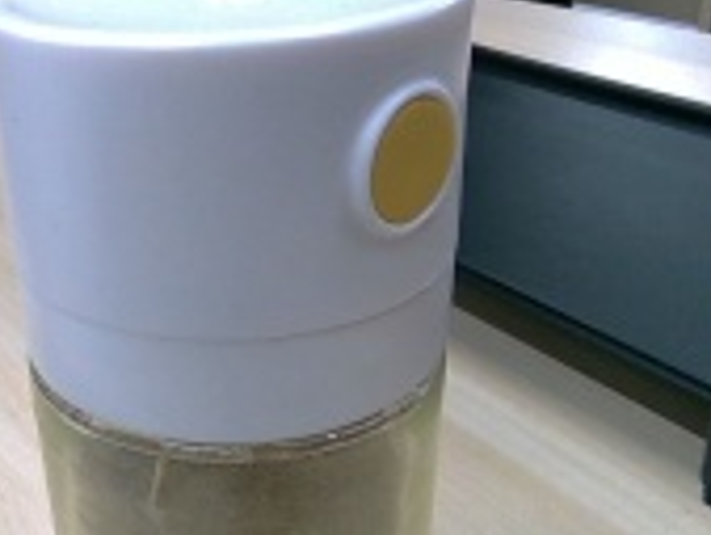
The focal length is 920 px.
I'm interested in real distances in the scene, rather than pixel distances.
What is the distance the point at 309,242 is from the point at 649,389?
0.187 m

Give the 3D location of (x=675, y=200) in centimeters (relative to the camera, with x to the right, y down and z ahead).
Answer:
(11.7, -2.6, 37.4)

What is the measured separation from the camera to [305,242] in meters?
0.104

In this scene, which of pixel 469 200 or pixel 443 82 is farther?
pixel 469 200

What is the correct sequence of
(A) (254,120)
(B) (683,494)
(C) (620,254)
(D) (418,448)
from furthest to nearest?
1. (C) (620,254)
2. (B) (683,494)
3. (D) (418,448)
4. (A) (254,120)

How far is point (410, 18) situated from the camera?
0.101 metres

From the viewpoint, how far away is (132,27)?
0.096 meters

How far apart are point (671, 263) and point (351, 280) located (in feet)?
0.791

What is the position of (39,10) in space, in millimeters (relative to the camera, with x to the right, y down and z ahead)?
(-37, -31, 103)

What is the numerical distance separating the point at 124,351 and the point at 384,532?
1.94 inches

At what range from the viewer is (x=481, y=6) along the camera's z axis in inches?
26.29

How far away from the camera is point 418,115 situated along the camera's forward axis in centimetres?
10.5

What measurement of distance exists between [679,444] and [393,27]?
18.3 centimetres

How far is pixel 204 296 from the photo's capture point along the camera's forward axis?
0.105 m

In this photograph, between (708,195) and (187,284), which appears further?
(708,195)

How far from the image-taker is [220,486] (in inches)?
4.69

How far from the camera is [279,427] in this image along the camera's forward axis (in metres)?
0.116
